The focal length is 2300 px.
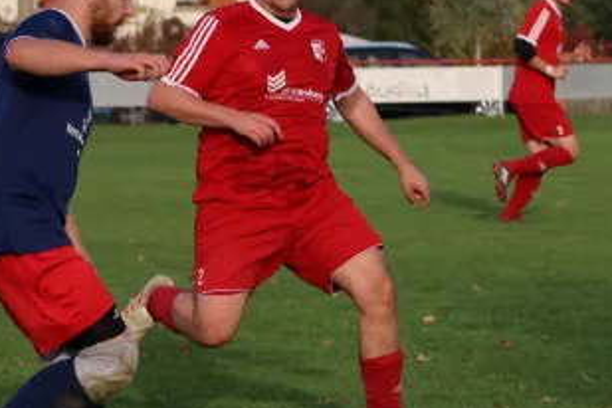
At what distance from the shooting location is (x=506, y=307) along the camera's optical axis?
46.0ft

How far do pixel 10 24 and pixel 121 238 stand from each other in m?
35.6

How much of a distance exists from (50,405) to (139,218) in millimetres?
14352

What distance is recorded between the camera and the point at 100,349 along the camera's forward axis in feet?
23.7

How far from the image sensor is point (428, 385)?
35.7 ft

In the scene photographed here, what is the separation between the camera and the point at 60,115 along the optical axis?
7204 millimetres

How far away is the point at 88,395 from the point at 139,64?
1100 millimetres

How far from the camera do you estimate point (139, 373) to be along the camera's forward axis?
37.4 feet

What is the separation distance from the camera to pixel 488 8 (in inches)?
3028

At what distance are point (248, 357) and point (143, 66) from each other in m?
5.25

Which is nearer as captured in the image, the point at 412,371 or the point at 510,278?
the point at 412,371

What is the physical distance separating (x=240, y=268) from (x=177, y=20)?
4343 centimetres

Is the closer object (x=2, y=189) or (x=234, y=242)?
(x=2, y=189)

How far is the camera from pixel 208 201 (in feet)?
30.3

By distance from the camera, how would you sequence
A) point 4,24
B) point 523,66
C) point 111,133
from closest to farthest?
point 523,66 → point 111,133 → point 4,24

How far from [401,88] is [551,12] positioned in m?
22.9

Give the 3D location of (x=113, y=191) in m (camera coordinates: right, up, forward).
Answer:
(-2.11, 0.14, 25.27)

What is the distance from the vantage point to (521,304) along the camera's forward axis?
14.2 metres

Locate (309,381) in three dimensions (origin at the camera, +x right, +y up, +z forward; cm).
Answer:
(2, -85, 1108)

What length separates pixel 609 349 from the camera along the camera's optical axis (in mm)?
12018

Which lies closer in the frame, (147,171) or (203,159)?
(203,159)

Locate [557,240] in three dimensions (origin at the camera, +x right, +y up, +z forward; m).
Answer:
(2.05, -0.30, 18.68)

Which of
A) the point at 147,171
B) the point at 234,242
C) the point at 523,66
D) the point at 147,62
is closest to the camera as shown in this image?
the point at 147,62
